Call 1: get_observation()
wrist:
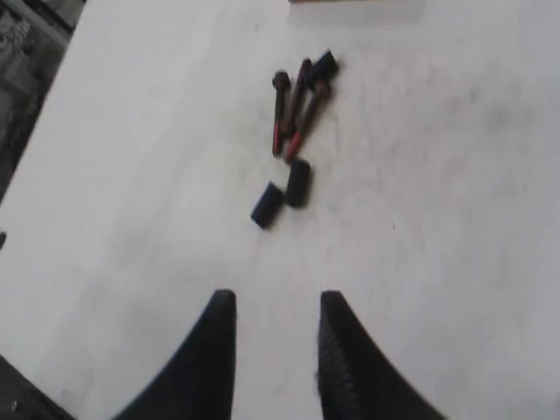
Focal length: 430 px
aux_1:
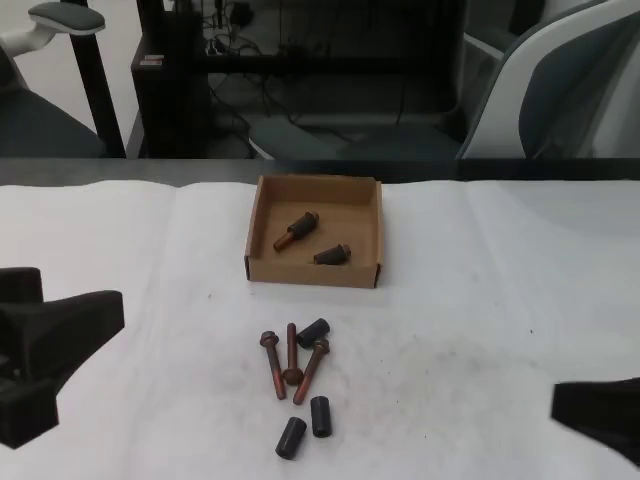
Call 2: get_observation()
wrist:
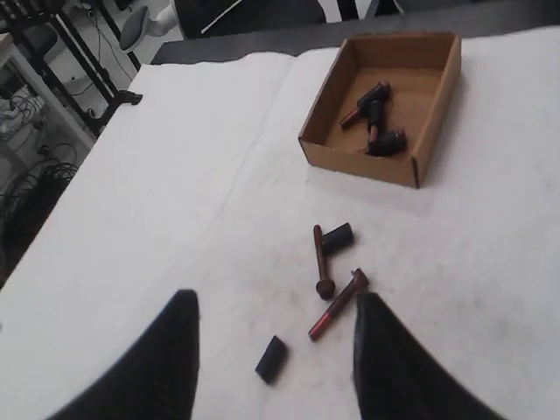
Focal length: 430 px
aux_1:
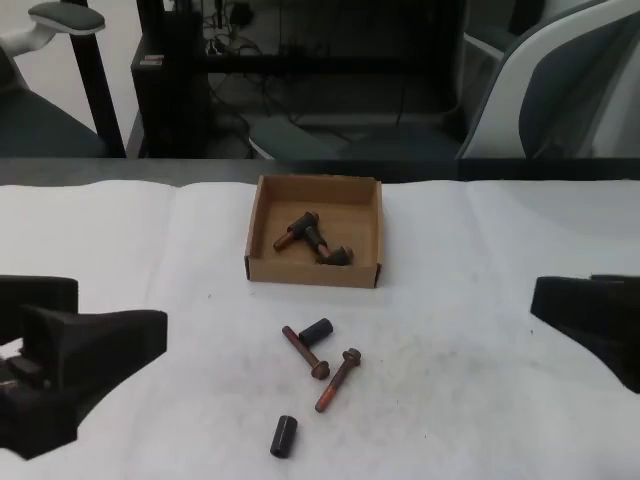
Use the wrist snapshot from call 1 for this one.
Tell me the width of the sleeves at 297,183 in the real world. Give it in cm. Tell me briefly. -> That'd be about 1.7 centimeters.
